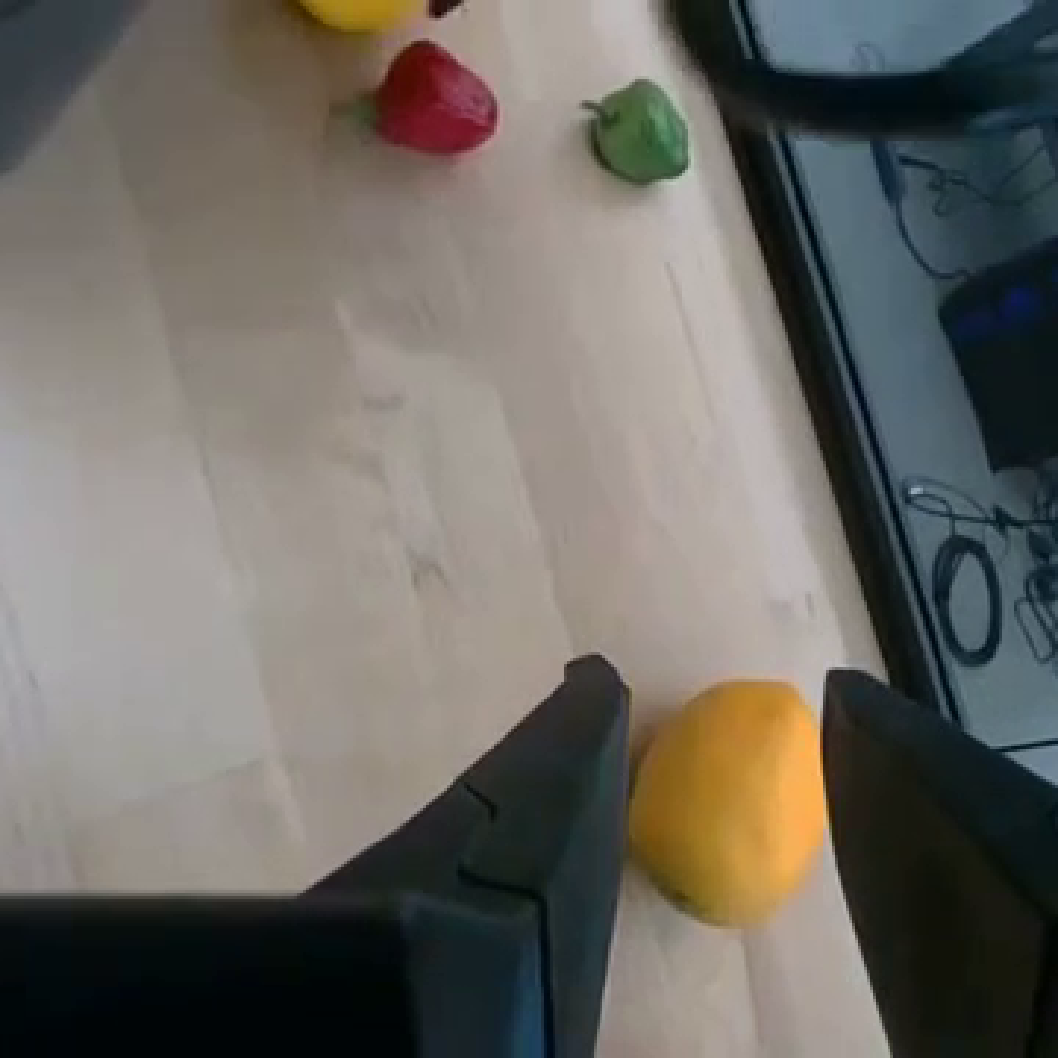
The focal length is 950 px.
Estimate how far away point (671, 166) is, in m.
0.351
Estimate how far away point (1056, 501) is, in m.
2.582
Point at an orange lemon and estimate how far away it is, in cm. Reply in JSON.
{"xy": [730, 809], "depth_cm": 26.3}
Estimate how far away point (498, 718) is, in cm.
26.7
